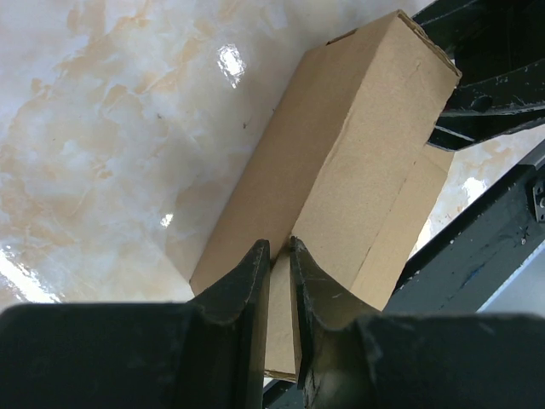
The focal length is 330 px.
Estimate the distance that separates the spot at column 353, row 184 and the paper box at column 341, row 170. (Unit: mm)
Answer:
10 mm
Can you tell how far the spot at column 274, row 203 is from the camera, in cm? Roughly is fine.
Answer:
17 cm
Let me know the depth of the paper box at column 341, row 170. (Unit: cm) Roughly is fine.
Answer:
15 cm
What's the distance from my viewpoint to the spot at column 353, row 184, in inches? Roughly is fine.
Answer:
6 in
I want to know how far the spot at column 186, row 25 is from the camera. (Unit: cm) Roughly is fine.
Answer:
19 cm
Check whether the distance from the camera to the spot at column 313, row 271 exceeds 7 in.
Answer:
nope
